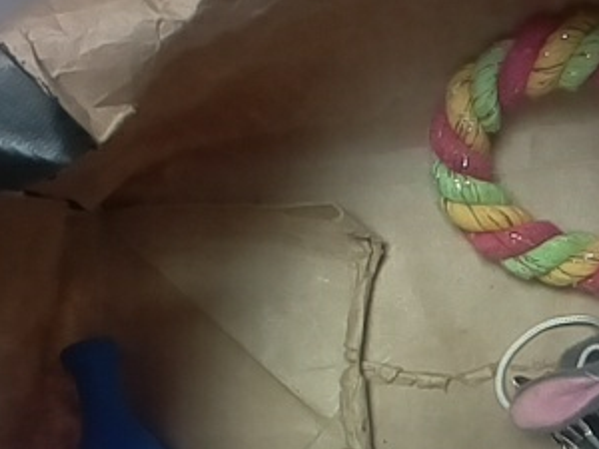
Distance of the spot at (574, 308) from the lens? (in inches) Roughly 7.5 in
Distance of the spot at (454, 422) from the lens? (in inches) Roughly 7.7 in
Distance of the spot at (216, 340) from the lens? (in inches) Roughly 8.4 in
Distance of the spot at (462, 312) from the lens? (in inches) Roughly 7.9 in
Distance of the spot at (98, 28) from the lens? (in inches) Roughly 4.7 in
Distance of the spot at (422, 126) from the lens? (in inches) Roughly 8.1 in
